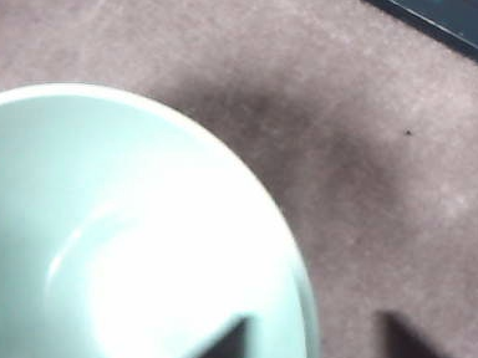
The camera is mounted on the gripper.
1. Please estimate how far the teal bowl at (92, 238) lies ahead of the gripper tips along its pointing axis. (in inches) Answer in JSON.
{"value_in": 1.9}
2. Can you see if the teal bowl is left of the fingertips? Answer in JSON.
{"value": true}
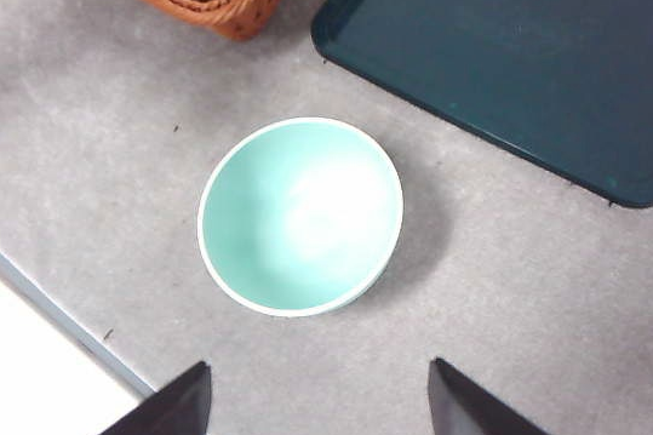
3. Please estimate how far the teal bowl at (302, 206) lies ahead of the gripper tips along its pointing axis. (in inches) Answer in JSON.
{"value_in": 9.9}
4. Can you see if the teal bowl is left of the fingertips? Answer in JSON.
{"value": true}
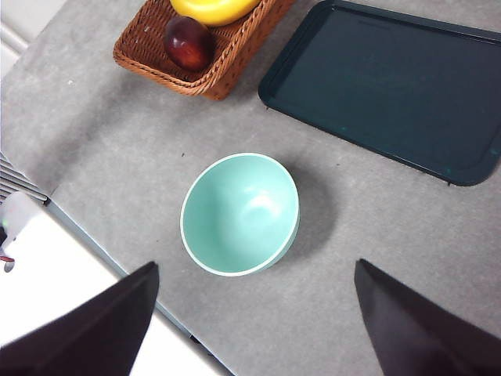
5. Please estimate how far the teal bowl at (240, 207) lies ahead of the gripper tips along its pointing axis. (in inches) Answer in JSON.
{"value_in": 9.8}
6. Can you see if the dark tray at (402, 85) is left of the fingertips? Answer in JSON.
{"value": false}
